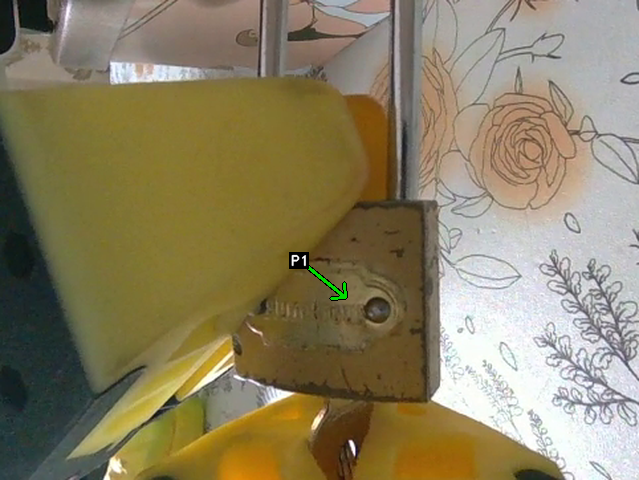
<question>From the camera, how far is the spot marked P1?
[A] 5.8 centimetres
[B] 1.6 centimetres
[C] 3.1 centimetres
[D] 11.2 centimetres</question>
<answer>A</answer>
